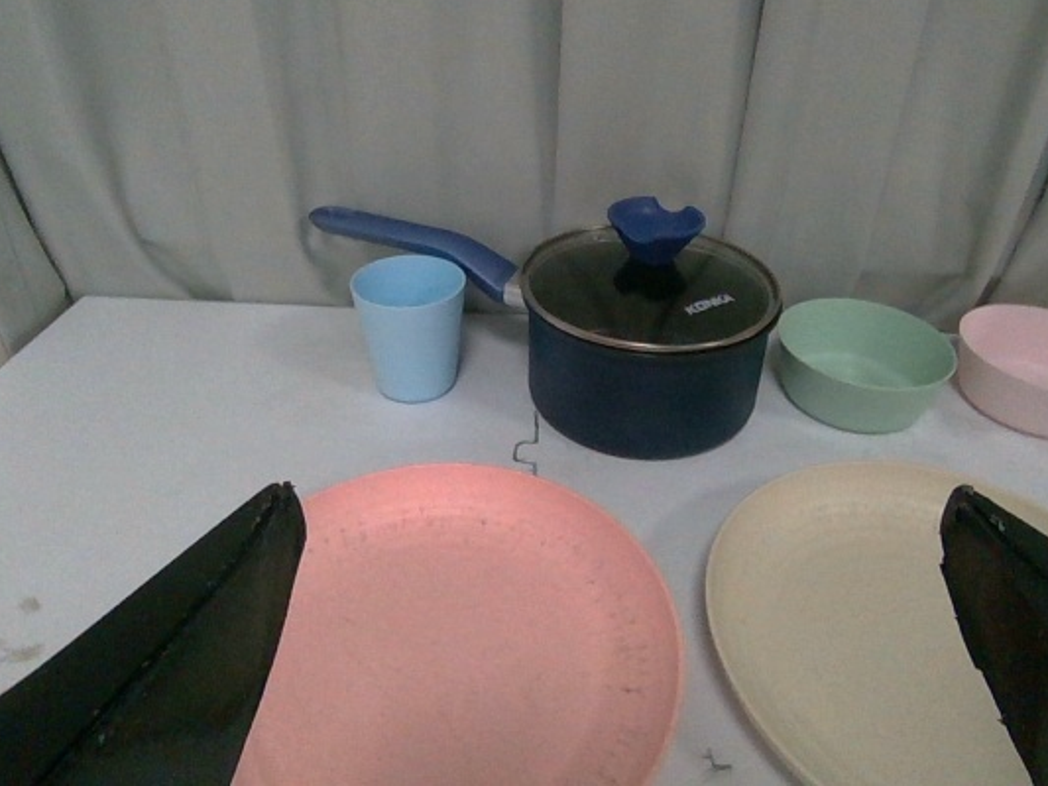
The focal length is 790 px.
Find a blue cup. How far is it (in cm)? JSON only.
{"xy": [413, 368], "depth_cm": 53.3}
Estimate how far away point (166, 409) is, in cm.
54.2
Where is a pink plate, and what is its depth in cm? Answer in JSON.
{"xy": [480, 637], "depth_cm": 38.3}
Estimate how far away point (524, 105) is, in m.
0.539
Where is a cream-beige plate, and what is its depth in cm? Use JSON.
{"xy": [838, 643], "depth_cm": 38.0}
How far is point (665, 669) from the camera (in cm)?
34.9
